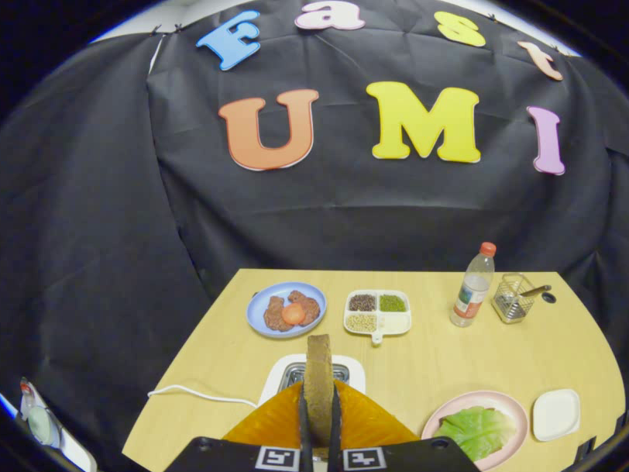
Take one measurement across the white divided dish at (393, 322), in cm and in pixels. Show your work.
Actual size ≈ 16.6 cm
Opposite edges: (343, 317), (410, 317)
Size in pixels = 410 - 343 = 67 px
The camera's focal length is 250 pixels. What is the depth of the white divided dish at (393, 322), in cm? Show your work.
Distance = focal length · actual size / size in pixels = 250 · 16.6 / 67 = 61.9 cm
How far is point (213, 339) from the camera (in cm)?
55.4
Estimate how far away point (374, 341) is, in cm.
51.7
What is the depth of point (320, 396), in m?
0.111
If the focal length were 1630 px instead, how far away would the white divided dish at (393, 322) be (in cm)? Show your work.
Distance = focal length · actual size / size in pixels = 1630 · 16.6 / 67 = 403.9 cm
